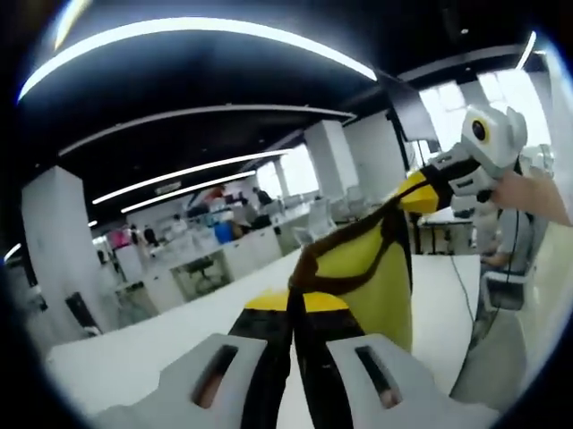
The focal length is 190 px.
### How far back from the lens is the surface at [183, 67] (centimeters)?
About 151.8 centimeters.

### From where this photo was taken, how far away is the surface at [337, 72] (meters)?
2.655 meters or so.

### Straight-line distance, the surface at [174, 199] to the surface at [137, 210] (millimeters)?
Estimated: 1484 millimeters.

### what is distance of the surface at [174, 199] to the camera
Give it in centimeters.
About 565.2 centimeters from the camera.

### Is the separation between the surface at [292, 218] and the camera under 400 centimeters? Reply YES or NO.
YES

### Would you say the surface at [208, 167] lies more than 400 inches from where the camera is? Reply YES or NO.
NO

